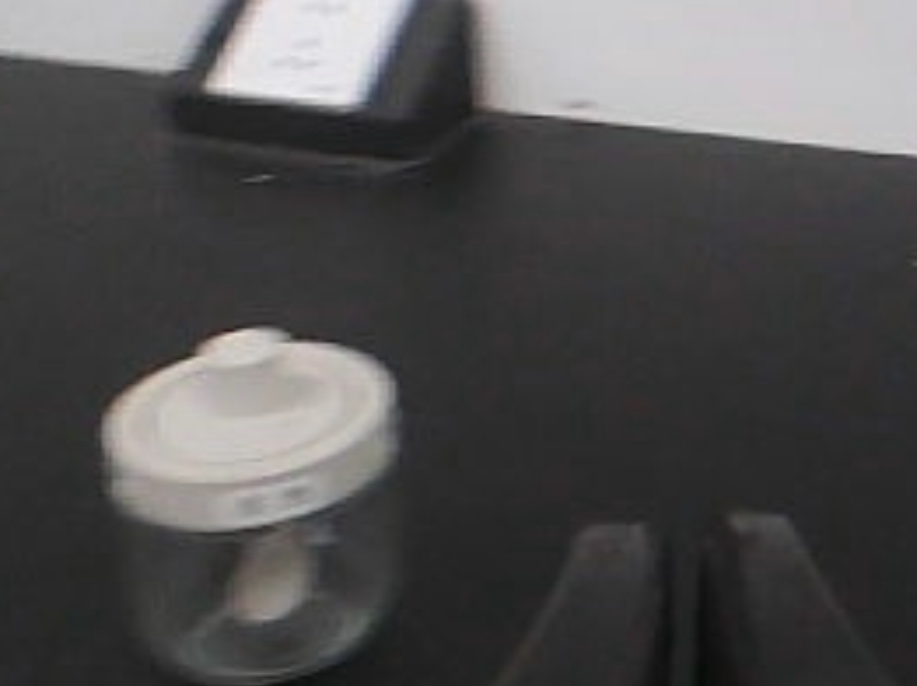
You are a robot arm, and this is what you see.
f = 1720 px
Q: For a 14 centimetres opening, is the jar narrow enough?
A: yep
